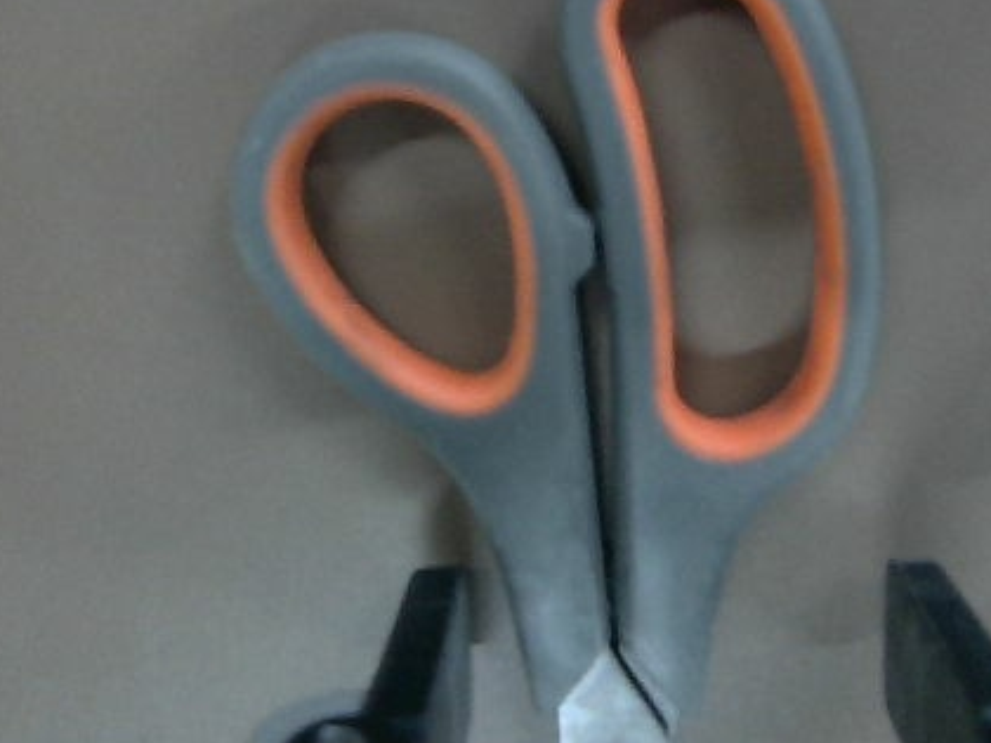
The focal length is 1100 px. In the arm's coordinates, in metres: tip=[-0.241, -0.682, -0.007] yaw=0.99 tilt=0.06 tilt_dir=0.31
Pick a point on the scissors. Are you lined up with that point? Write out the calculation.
Scissors: at (612, 567)
Where the gripper would land: (674, 617)
Gap right in the image ≈ -0.009 m
Gap up in the image ≈ 0.013 m
Image right, in the arm's axes = (cos(yaw), sin(yaw)) = (cos(0.99), sin(0.99)) = (0.549, 0.836)
Image up, in the arm's axes = (-sin(yaw), cos(yaw)) = (-0.836, 0.549)
Move = gap right · image right + gap up · image up = -0.009 · (0.549, 0.836) + 0.013 · (-0.836, 0.549) = (-0.016, 0.000) m
Goal = tip + move = (-0.241, -0.682) + (-0.016, 0.000) = (-0.257, -0.682) m
Distance to move = √((-0.016)² + 0.000²) = 0.016 m
Lined up (within 0.02 m)? 0.016 < 0.02, so yes
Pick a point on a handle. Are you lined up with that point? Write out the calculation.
Handle: at (694, 472)
Where the gripper would land: (674, 617)
Gap right in the image ≈ 0.002 m
Gap up in the image ≈ 0.028 m
Image right, in the arm's axes = (cos(yaw), sin(yaw)) = (cos(0.99), sin(0.99)) = (0.549, 0.836)
Image up, in the arm's axes = (-sin(yaw), cos(yaw)) = (-0.836, 0.549)
Move = gap right · image right + gap up · image up = 0.002 · (0.549, 0.836) + 0.028 · (-0.836, 0.549) = (-0.022, 0.017) m
Goal = tip + move = (-0.241, -0.682) + (-0.022, 0.017) = (-0.263, -0.665) m
Distance to move = √((-0.022)² + 0.017²) = 0.028 m
Lined up (within 0.02 m)? 0.028 ≥ 0.02, so no
